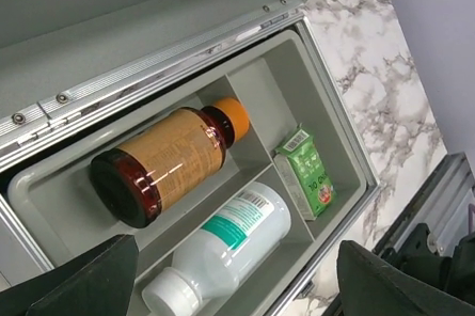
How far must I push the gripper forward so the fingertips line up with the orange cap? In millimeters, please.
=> 130 millimetres
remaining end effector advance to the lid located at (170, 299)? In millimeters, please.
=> 19 millimetres
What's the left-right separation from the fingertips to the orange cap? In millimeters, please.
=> left: 6 millimetres
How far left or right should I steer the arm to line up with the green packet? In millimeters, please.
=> right: 43 millimetres
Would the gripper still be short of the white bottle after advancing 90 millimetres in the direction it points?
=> no
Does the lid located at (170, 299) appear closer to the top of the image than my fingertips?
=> no
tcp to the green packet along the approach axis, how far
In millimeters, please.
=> 144 millimetres
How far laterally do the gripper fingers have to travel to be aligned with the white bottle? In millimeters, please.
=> left: 10 millimetres
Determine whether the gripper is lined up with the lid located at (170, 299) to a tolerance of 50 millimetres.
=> no
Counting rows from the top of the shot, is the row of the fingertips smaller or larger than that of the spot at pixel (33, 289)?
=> smaller
